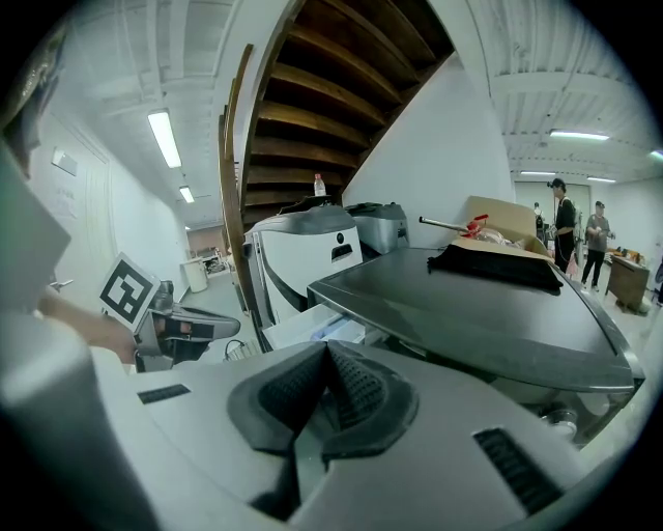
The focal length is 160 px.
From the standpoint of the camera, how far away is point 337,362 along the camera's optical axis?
0.091 metres

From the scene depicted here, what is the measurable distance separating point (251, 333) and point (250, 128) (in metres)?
1.877

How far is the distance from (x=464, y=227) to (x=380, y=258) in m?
0.617

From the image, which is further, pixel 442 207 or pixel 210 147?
pixel 210 147

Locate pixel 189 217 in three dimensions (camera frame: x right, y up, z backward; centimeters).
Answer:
(-435.8, 139.9, -373.5)

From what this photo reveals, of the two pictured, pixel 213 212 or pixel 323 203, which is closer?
pixel 323 203

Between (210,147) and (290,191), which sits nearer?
(290,191)

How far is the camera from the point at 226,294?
2894mm

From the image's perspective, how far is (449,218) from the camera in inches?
46.44

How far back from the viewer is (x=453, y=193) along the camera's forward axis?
1084 mm

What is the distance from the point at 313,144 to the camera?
1.237 meters

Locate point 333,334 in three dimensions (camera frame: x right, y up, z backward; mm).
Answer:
(4, -133, -275)

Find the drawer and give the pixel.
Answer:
(311, 327)

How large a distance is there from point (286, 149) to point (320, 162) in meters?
0.381

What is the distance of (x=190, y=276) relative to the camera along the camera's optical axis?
9.878ft

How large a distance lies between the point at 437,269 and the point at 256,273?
88.0cm

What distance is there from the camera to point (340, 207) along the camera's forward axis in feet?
2.554

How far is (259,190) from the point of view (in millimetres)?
1419
